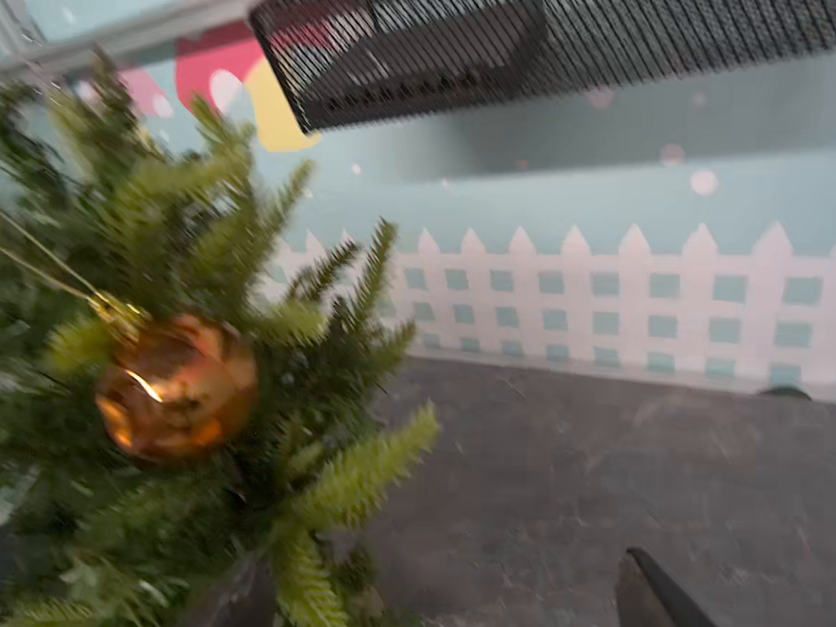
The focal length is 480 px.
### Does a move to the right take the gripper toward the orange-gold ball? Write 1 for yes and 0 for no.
0

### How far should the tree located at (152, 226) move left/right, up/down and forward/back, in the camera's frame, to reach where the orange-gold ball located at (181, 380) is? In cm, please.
Right: 2.1 cm / down: 4.9 cm / back: 1.9 cm.

